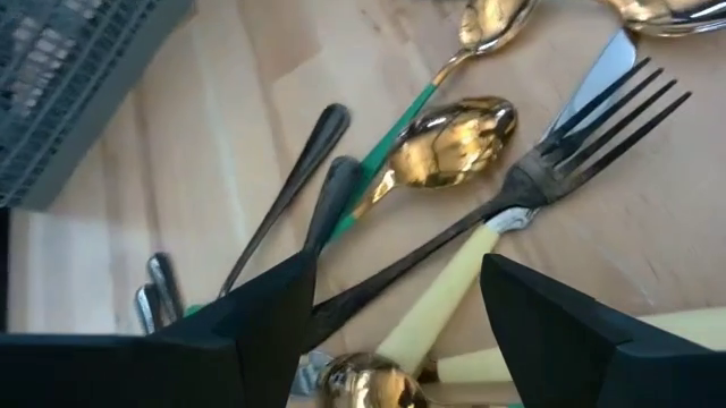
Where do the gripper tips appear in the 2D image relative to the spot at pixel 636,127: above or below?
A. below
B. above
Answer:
A
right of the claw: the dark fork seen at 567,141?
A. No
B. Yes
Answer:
B
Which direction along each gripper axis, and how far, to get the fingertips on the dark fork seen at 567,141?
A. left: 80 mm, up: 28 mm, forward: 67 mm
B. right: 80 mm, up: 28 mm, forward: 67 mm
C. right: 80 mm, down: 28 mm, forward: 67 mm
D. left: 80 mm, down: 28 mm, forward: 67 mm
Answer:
B
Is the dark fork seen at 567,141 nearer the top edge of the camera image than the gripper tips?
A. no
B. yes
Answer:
B
